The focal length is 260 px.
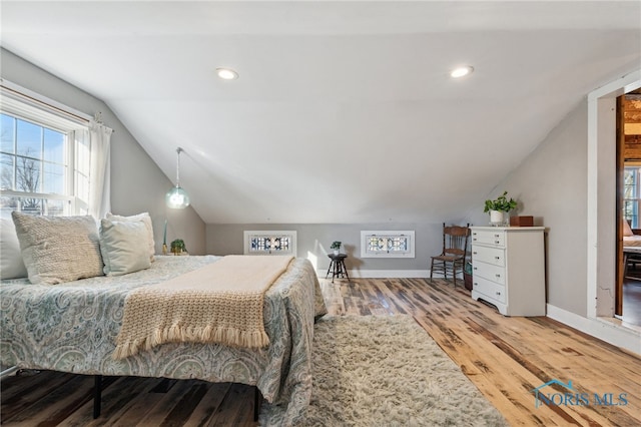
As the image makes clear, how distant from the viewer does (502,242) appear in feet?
9.84

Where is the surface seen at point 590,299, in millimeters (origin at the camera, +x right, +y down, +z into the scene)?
(2490, 790, 2430)

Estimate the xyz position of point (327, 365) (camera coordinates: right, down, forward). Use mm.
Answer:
(46, 1078, 1871)

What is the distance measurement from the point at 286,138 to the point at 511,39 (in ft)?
6.89

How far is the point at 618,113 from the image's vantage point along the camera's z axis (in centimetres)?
237

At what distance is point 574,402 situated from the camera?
1.53 m

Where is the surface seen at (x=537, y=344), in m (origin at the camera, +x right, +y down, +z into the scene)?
(1.84, 1.11, 2.24)

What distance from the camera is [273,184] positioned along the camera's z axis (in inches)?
151

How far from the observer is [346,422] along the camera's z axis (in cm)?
136

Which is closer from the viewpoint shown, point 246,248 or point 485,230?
point 485,230

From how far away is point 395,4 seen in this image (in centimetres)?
139

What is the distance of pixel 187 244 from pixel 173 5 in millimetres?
3473

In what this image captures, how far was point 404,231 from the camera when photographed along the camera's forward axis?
4824mm

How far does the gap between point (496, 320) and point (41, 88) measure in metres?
4.61

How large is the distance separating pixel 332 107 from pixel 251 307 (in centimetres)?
207

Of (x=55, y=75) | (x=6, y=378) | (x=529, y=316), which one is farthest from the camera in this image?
(x=529, y=316)

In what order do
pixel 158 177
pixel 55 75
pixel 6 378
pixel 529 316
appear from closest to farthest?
1. pixel 6 378
2. pixel 55 75
3. pixel 529 316
4. pixel 158 177

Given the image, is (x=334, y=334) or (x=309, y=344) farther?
(x=334, y=334)

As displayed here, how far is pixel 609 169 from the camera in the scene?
2.37m

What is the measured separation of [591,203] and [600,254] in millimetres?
457

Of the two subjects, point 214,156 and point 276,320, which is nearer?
point 276,320

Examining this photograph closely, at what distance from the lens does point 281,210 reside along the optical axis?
14.8 ft

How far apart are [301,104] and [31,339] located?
8.19 ft
